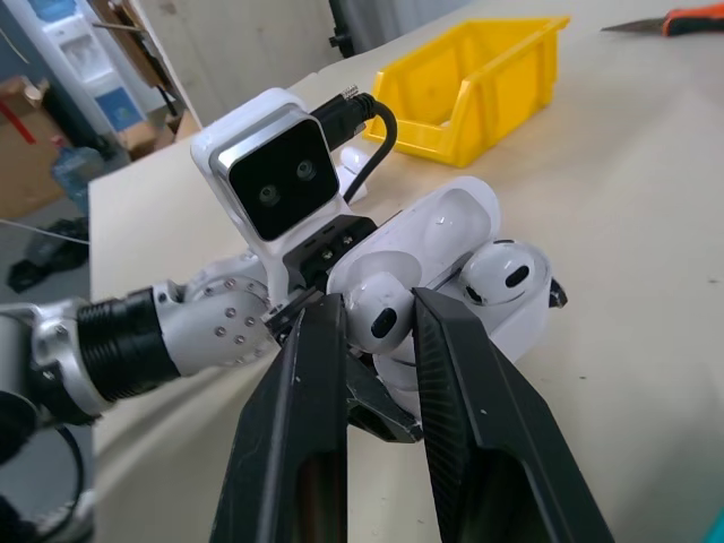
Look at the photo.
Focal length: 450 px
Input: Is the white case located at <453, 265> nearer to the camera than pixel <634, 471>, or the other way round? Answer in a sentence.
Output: The white case located at <453, 265> is closest.
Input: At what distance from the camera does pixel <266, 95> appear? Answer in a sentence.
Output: It's about 17.7cm away.
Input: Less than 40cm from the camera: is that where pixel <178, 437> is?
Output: yes
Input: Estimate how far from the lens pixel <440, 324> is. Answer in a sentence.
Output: The camera is 7.8cm from pixel <440, 324>.
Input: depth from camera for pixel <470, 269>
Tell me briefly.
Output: Around 12.0cm.
